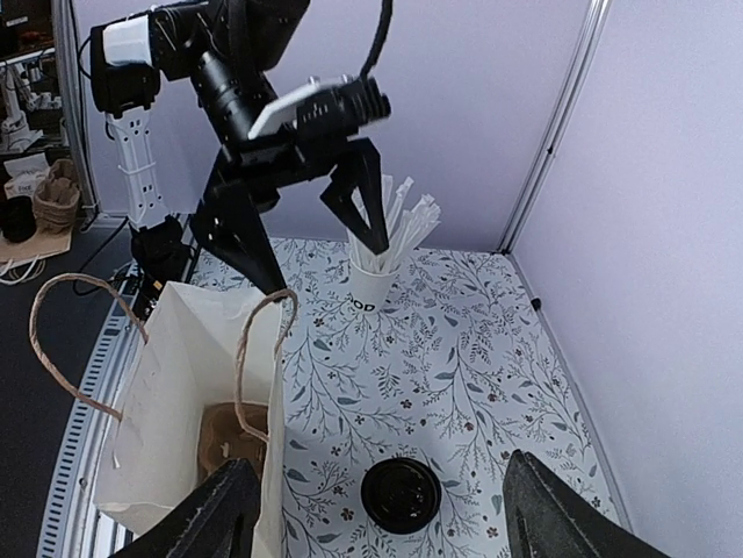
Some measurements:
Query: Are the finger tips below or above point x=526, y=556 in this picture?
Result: above
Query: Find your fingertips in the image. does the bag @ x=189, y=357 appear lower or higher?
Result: higher
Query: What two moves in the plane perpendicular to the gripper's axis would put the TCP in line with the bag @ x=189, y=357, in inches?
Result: 8.0 in left / 6.4 in down
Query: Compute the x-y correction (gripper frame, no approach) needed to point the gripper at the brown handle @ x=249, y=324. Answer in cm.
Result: 11.3 cm left / 10.0 cm down
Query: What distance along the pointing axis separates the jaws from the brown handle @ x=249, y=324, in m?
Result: 0.233 m
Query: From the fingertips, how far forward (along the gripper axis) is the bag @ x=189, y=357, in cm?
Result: 26.2 cm
